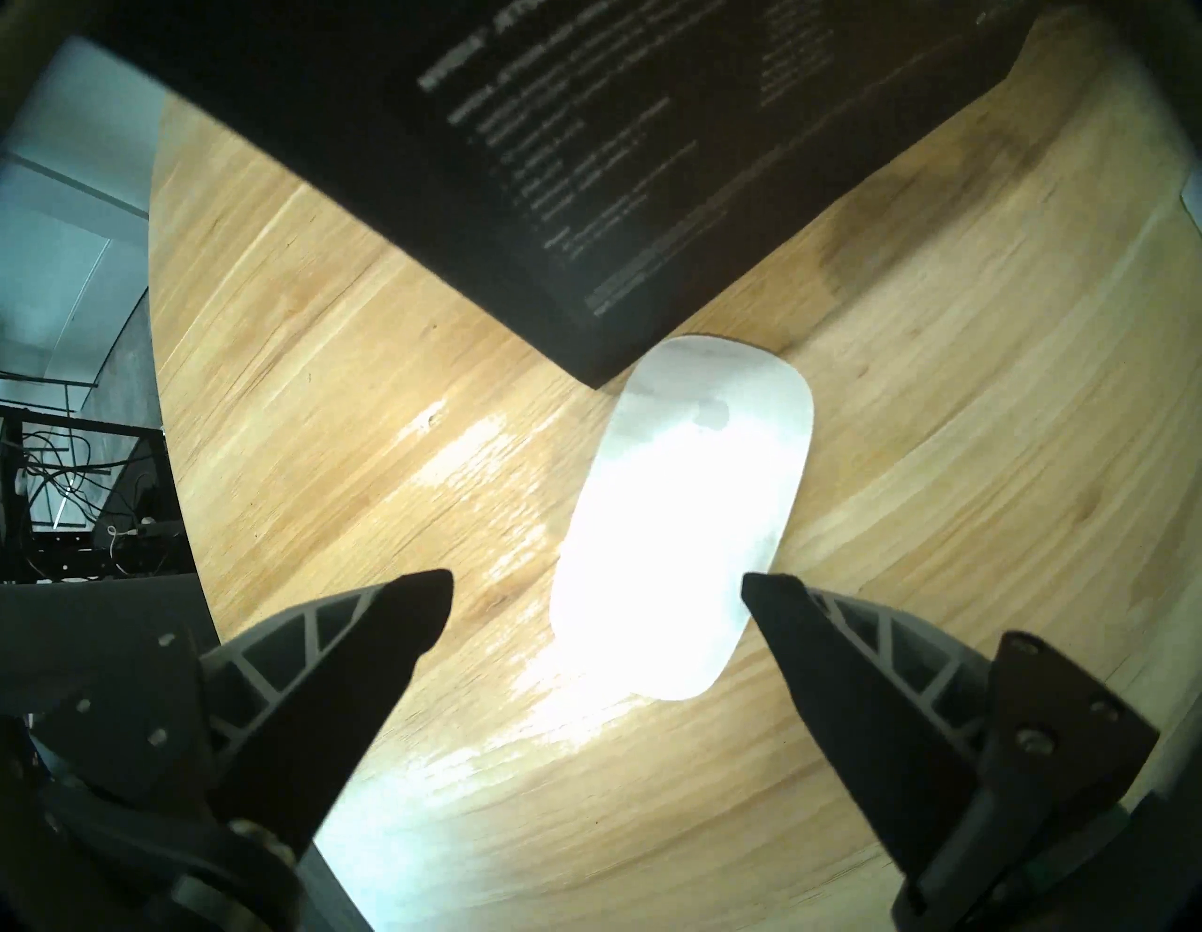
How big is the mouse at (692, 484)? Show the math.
Actual size ~ 11.0 cm
Endpoints: (617, 677), (747, 344)
Apparent size = sqrt((747 - 617)**2 + (677 - 344)**2) = 357 px
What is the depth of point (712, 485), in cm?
12.7
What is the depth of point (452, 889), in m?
0.156
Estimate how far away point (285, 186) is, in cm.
21.3
